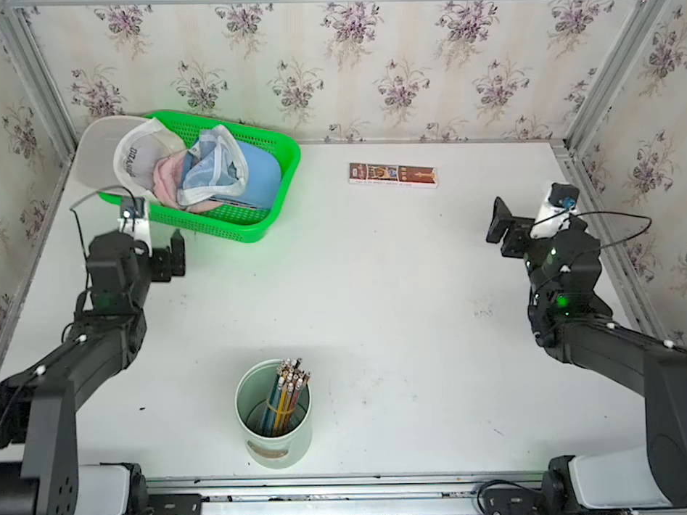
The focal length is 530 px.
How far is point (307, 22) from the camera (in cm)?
105.4
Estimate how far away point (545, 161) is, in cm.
122.6
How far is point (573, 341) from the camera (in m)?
0.650
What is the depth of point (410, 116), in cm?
122.6
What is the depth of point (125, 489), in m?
0.640
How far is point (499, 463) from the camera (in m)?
0.809
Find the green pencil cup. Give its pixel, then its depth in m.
(278, 452), 0.731 m
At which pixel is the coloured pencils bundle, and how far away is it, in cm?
(292, 380), 69.8 cm
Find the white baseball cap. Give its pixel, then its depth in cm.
(116, 155), 105.8 cm
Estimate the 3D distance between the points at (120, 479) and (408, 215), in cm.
71.4
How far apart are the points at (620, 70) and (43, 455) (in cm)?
118.9
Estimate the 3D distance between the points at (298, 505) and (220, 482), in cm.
12.3
